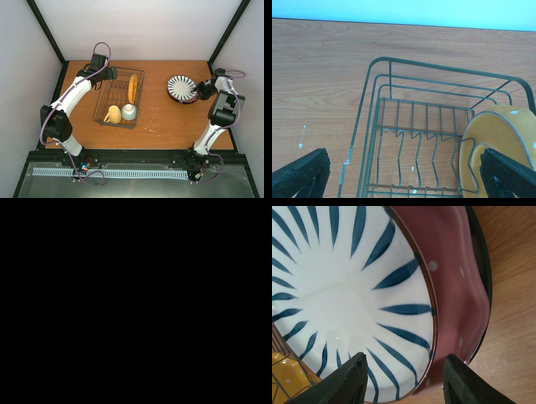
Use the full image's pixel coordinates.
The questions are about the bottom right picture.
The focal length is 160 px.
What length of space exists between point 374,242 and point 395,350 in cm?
8.2

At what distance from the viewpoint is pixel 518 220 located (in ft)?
0.32

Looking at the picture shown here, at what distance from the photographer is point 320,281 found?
0.14 m

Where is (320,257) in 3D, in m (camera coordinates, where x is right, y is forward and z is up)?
(-0.068, 0.130, 0.038)

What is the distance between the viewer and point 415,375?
12.2cm

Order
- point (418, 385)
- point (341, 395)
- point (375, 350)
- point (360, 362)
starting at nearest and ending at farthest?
1. point (341, 395)
2. point (360, 362)
3. point (418, 385)
4. point (375, 350)

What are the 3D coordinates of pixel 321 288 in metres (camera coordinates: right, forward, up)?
(-0.074, 0.145, 0.014)

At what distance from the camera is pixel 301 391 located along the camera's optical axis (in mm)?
355

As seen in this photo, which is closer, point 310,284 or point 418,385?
point 418,385

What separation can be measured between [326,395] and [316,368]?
16.7cm

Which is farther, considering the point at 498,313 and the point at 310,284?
the point at 310,284

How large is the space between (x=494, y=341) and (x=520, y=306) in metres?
0.04

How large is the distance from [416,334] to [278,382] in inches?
14.28

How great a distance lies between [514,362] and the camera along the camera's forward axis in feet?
0.43

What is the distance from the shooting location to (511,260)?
10.5cm

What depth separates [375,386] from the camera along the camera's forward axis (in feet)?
0.52

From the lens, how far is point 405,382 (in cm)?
13.2
